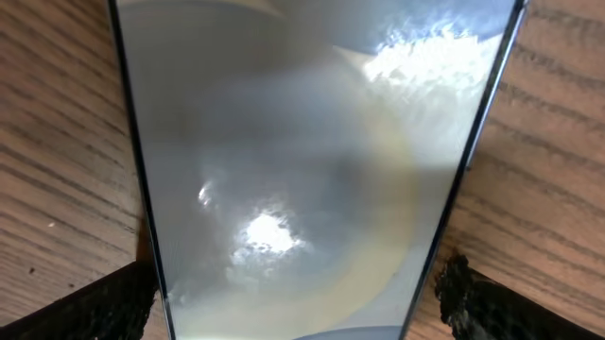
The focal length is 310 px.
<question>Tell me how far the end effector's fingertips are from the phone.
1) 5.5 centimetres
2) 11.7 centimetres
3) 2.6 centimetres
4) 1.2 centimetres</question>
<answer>1) 5.5 centimetres</answer>
